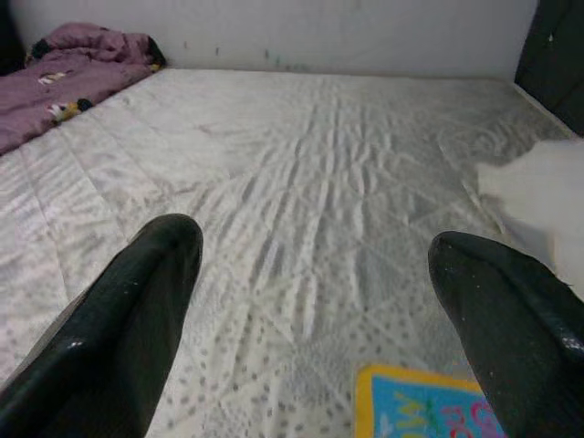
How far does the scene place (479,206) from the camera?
0.652 m

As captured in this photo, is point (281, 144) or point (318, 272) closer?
point (318, 272)

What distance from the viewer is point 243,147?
848 millimetres

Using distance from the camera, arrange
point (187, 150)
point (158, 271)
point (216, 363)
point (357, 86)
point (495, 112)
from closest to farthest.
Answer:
1. point (158, 271)
2. point (216, 363)
3. point (187, 150)
4. point (495, 112)
5. point (357, 86)

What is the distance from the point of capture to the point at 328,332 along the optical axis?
440 mm

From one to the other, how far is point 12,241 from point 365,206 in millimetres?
586

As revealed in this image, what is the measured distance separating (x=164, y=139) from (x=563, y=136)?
960 mm

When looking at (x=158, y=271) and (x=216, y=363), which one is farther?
(x=216, y=363)

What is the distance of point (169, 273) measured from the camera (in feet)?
0.260

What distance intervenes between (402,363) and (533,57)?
113.1cm

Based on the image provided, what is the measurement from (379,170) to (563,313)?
2.361 ft

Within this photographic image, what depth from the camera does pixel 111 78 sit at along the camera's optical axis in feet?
3.949

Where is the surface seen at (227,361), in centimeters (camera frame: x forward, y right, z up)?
(40.9, -7.4, -15.9)

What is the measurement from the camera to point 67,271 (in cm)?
53.2

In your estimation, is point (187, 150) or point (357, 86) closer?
point (187, 150)

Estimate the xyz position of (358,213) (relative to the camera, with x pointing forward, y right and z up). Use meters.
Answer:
(0.635, 0.109, 0.009)

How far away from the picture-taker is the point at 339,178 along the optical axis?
732 millimetres

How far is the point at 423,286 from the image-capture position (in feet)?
1.644

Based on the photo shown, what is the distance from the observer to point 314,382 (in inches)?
15.33

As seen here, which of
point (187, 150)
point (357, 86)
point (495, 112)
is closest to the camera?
point (187, 150)

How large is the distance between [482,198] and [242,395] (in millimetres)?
506

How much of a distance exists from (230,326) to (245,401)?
0.097 metres

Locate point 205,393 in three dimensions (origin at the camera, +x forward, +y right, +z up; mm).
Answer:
(381, -92, -181)
